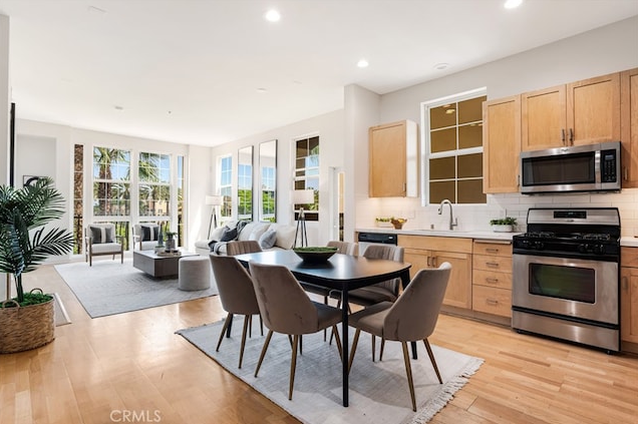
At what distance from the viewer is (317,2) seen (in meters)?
2.81

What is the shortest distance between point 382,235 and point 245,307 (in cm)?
225

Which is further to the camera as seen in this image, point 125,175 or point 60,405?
point 125,175

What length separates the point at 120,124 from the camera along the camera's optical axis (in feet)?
23.0

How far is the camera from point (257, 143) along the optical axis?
25.8 feet

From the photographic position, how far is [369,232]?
443cm

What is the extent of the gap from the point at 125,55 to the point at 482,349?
486 cm

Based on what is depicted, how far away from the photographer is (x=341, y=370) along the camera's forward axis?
2.49 m

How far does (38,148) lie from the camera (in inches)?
281

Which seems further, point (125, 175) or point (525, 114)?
point (125, 175)

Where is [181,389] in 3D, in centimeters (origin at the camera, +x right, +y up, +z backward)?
(-92, -118, -219)

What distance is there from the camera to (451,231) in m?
4.01

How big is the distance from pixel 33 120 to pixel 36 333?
595 centimetres

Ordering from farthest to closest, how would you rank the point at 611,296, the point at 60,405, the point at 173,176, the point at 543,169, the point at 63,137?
the point at 173,176
the point at 63,137
the point at 543,169
the point at 611,296
the point at 60,405

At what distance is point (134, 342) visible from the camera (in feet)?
9.72

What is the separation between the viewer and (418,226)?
465 centimetres

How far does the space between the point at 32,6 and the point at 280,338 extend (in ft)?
12.1

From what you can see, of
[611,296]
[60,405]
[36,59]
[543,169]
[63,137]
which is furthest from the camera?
[63,137]

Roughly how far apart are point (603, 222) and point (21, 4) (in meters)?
5.60

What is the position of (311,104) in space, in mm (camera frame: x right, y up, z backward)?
(-129, 1841, -5656)

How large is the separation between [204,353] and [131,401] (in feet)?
2.38

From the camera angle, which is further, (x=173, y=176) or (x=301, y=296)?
(x=173, y=176)

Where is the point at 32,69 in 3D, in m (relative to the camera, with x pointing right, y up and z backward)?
(-3.69, 1.84, -4.24)
